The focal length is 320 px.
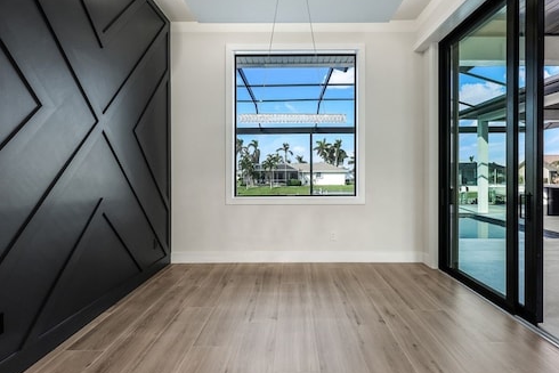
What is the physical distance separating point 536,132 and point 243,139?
138 inches

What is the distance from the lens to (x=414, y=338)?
243 centimetres

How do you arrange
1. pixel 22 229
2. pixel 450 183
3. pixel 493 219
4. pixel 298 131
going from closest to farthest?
pixel 22 229, pixel 493 219, pixel 450 183, pixel 298 131

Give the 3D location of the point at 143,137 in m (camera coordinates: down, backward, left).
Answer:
(-0.58, -3.81, 1.58)

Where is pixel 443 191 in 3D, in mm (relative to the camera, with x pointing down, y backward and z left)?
(56, -4202, -2168)

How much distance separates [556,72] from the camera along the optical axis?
6731 mm

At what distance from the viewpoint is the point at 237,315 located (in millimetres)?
2918

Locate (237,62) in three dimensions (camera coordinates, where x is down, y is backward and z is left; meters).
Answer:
(-1.84, -4.75, 0.61)

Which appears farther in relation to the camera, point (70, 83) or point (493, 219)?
point (493, 219)

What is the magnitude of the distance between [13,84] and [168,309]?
2.14 meters

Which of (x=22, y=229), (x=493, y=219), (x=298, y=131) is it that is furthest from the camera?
(x=298, y=131)

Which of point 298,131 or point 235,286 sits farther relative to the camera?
point 298,131

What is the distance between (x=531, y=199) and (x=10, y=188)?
372 centimetres

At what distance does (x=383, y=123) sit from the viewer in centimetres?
454

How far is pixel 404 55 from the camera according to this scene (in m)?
4.50

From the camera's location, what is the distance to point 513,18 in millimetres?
2744

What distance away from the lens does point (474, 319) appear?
2742mm

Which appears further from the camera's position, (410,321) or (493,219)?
(493,219)

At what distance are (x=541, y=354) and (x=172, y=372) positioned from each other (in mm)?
2448

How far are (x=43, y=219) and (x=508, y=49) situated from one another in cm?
399

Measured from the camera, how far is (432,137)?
4.25m

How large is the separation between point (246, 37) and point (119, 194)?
9.17 ft

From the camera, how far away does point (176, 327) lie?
2706 mm
